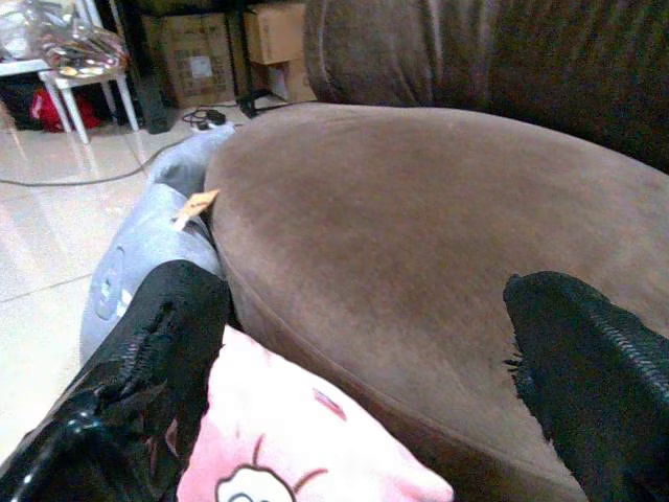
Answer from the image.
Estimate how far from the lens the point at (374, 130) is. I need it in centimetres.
approximately 53.5 centimetres

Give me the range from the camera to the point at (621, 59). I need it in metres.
approximately 0.543 metres

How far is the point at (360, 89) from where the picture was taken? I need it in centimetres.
approximately 74.0 centimetres

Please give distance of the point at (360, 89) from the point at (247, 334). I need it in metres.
approximately 0.508 metres

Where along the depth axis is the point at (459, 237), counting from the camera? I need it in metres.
approximately 0.347 metres

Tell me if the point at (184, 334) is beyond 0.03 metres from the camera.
yes

